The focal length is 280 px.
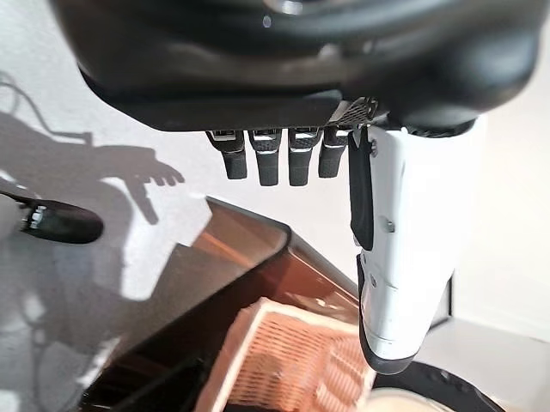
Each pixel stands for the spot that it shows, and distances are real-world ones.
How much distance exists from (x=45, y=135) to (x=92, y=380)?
43.4cm

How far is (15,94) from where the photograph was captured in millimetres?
434

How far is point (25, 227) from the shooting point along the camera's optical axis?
40.7cm

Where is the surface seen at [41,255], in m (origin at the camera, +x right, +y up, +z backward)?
(-0.396, -0.088, -0.455)

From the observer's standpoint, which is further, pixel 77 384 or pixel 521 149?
pixel 521 149

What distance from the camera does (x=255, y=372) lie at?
13.23 inches

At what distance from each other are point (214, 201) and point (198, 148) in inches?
4.97

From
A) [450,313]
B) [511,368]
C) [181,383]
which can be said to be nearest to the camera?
[181,383]

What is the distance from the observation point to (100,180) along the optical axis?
0.50 m

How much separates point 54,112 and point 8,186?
0.449ft

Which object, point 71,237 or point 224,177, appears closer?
point 71,237

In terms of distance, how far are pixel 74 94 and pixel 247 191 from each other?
1.265 feet

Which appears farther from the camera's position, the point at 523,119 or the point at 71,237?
the point at 523,119

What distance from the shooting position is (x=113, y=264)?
519 mm

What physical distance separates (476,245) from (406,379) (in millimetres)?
1183

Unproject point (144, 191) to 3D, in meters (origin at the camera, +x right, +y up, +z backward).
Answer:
(-0.274, 0.019, -0.551)

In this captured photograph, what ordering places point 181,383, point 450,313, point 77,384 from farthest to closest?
point 450,313 > point 77,384 > point 181,383

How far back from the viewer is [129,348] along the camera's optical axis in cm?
53.4

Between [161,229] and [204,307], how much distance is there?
0.24 meters

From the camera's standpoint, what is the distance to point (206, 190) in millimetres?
633

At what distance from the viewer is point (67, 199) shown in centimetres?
47.5

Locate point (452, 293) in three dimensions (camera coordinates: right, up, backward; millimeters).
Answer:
(914, -500, -1509)

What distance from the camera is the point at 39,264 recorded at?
45.3 centimetres
